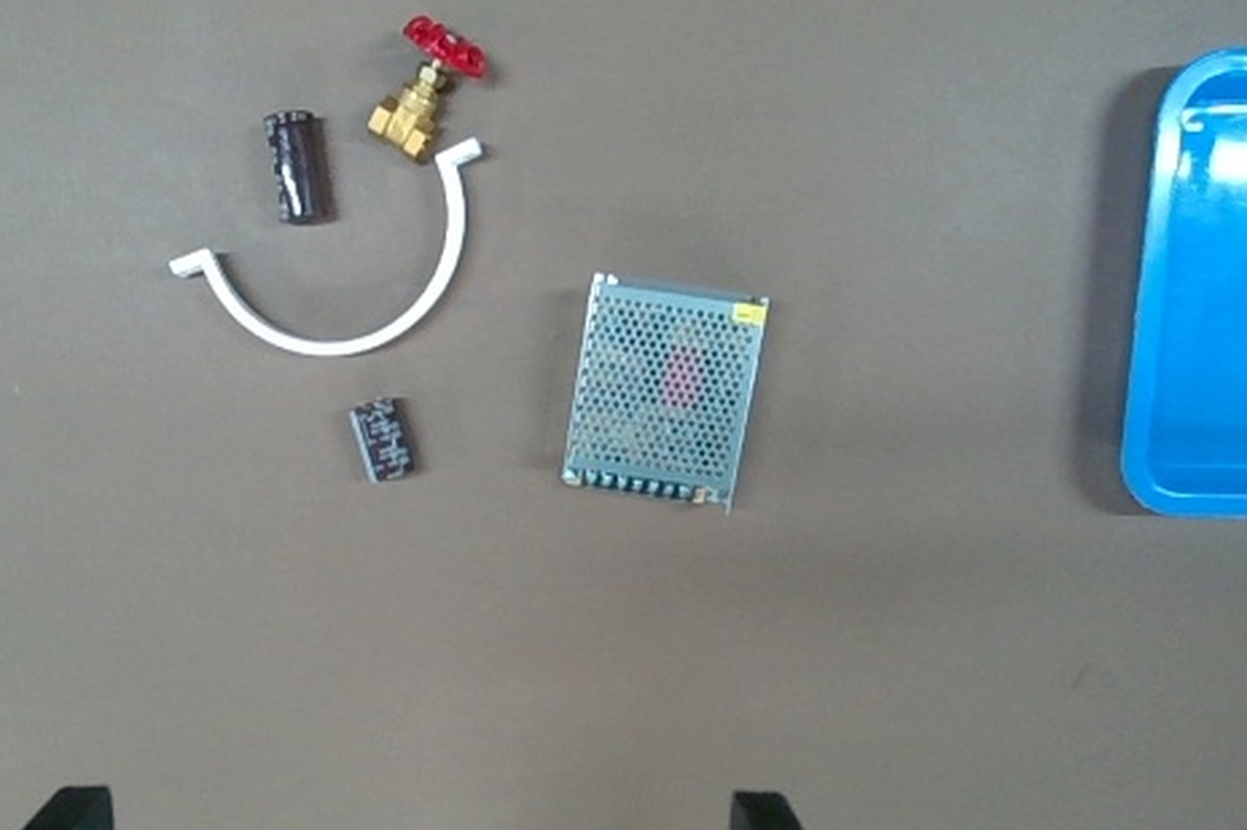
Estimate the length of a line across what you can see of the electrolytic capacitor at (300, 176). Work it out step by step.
Actual size: about 6.4 cm
Opposite edges: (289, 110), (309, 221)
Size in pixels = sqrt((309 - 289)^2 + (221 - 110)^2) = 113 px
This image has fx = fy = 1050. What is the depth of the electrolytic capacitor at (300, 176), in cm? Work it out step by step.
Depth = focal length * actual size / size in pixels = 1050 * 6.4 / 113 = 59.5 cm
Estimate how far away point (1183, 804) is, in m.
0.674
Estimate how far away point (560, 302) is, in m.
0.639
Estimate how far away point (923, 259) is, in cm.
62.5
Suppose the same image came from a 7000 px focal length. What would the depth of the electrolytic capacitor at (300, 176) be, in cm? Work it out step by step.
Depth = focal length * actual size / size in pixels = 7000 * 6.4 / 113 = 396.5 cm
